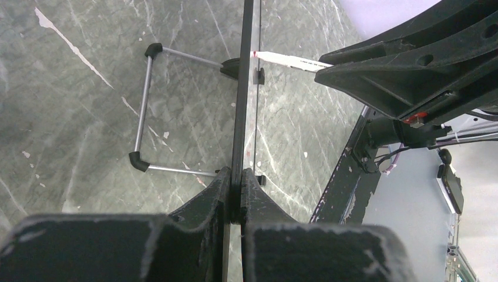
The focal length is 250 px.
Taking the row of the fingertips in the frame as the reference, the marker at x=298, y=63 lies above it.
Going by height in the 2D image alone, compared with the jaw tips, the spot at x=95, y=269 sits lower.
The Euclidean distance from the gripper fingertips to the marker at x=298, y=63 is 11.7 cm.
